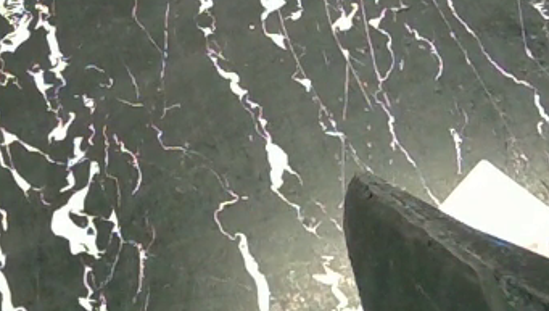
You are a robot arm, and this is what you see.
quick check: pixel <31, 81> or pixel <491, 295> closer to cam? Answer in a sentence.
Pixel <31, 81> and pixel <491, 295> differ in depth, and the closer of them is pixel <491, 295>.
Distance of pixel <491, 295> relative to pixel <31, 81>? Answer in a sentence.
Measured in 3D, the distance from pixel <31, 81> to pixel <491, 295> is 0.396 m.
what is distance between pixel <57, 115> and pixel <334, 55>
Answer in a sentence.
Measured point to point, pixel <57, 115> and pixel <334, 55> are 0.177 m apart.
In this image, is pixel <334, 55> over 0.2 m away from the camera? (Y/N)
Y.
